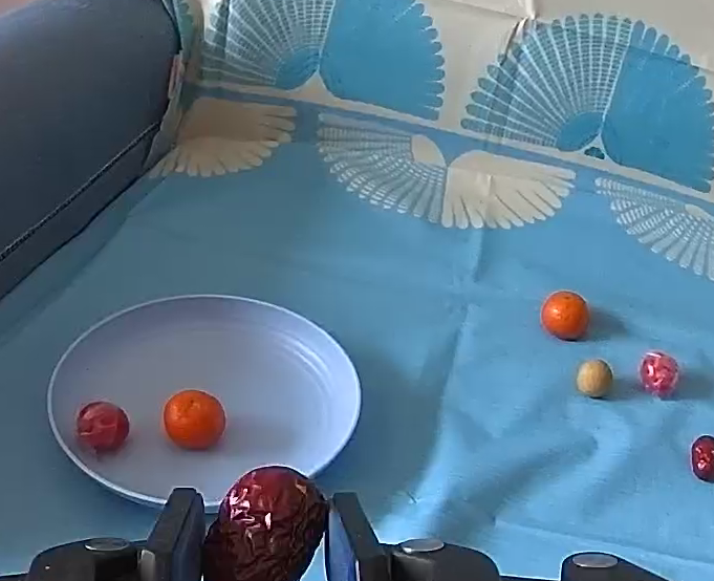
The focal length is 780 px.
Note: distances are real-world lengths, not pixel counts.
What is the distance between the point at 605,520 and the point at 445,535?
0.11m

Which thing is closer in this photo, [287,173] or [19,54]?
[19,54]

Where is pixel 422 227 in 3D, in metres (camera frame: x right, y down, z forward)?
(0.060, -0.058, 0.717)

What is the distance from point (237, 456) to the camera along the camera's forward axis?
468mm

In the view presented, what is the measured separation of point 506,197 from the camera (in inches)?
30.24

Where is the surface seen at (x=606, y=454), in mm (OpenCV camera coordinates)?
(169, 107, 501)

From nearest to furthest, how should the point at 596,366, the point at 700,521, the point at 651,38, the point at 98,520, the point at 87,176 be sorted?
the point at 98,520, the point at 700,521, the point at 596,366, the point at 87,176, the point at 651,38

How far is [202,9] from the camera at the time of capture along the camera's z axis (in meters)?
0.81

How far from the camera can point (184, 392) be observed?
0.48m

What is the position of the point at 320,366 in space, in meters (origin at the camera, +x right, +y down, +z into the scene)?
(-0.025, 0.051, 0.530)

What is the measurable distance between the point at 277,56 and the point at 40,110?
0.946 ft

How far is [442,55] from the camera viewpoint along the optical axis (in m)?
0.79

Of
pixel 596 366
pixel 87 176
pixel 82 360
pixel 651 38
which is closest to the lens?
pixel 82 360

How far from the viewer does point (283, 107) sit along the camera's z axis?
2.744 ft

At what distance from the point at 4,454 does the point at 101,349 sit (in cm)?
10.5

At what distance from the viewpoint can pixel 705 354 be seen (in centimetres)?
59.1

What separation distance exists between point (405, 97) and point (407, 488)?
1.570 feet

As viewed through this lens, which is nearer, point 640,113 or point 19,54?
point 19,54

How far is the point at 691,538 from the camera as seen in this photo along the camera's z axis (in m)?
0.44

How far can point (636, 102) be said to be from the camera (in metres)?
0.77

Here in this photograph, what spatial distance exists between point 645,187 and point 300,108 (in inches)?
14.91

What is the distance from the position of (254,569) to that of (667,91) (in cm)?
76.4

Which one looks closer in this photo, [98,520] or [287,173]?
[98,520]
